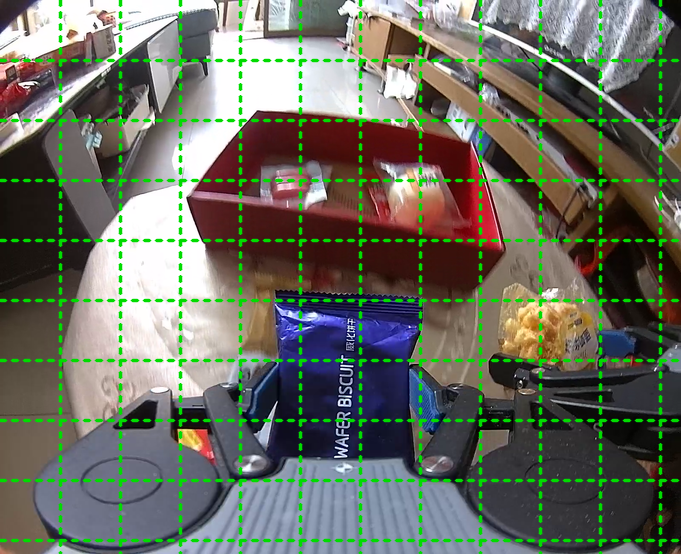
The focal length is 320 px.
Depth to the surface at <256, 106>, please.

40.3 inches or so.

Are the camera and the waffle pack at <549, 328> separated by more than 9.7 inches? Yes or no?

no

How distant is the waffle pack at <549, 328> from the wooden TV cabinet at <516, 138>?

Estimated: 20.1 inches.

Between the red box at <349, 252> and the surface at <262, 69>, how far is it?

About 62.8 inches, straight-line.

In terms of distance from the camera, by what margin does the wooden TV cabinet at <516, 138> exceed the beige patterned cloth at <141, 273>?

8.8 inches more distance.

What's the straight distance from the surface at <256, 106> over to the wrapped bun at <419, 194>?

~41.0 inches

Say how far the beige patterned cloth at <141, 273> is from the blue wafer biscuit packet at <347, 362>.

Roughly 9.8 inches in a straight line.

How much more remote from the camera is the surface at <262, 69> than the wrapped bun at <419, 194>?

My estimate is 40.1 inches.

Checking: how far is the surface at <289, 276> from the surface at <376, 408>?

7.1 inches

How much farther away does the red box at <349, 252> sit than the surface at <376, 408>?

Around 5.6 inches deeper.

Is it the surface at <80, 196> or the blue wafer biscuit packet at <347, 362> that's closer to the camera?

The blue wafer biscuit packet at <347, 362> sits closer.

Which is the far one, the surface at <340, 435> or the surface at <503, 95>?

Farther: the surface at <503, 95>

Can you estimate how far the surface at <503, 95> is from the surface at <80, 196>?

About 32.9 inches apart.

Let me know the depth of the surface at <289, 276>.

Maybe 11.3 inches.

